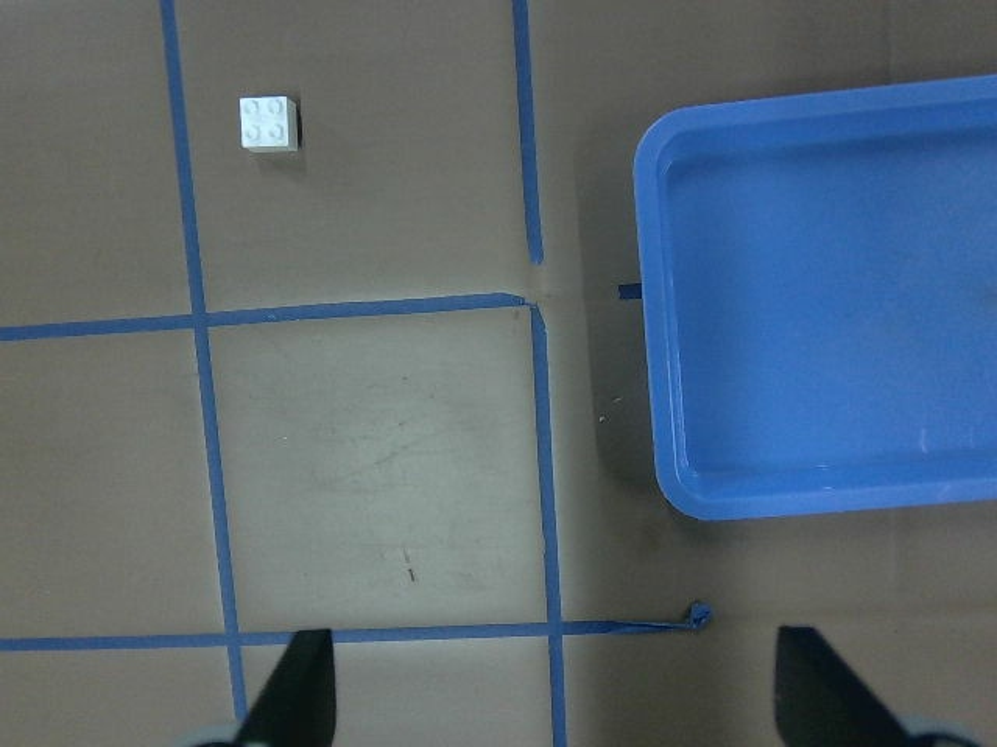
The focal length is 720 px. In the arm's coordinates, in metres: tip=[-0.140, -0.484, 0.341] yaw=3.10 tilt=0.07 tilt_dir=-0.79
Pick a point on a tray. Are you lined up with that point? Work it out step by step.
Tray: pixel (662, 312)
Spot straight below the gripper: (550, 425)
Offset right in the picture ≈ 0.074 m
Offset up in the picture ≈ 0.076 m
Picture right, in the arm's axes = (cos(yaw), sin(yaw)) = (cos(3.10), sin(3.10)) = (-0.999, 0.042)
Picture up, in the arm's axes = (-sin(yaw), cos(yaw)) = (-0.042, -0.999)
Move = offset right * picture right + offset up * picture up = 0.074 * (-0.999, 0.042) + 0.076 * (-0.042, -0.999) = (-0.077, -0.073) m
Goal = tip + move = (-0.140, -0.484) + (-0.077, -0.073) = (-0.217, -0.557) m
Distance to move = sqrt((-0.077)^2 + (-0.073)^2) = 0.106 m
Lined up (within 0.02 m)? 0.106 >= 0.02, so no
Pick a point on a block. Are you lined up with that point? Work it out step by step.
Block: pixel (268, 123)
Spot straight below the gripper: (550, 425)
Offset right in the picture ≈ -0.184 m
Offset up in the picture ≈ 0.209 m
Picture right, in the arm's axes = (cos(yaw), sin(yaw)) = (cos(3.10), sin(3.10)) = (-0.999, 0.042)
Picture up, in the arm's axes = (-sin(yaw), cos(yaw)) = (-0.042, -0.999)
Move = offset right * picture right + offset up * picture up = -0.184 * (-0.999, 0.042) + 0.209 * (-0.042, -0.999) = (0.175, -0.217) m
Goal = tip + move = (-0.140, -0.484) + (0.175, -0.217) = (0.035, -0.701) m
Distance to move = sqrt(0.175^2 + (-0.217)^2) = 0.279 m
Lined up (within 0.02 m)? 0.279 >= 0.02, so no
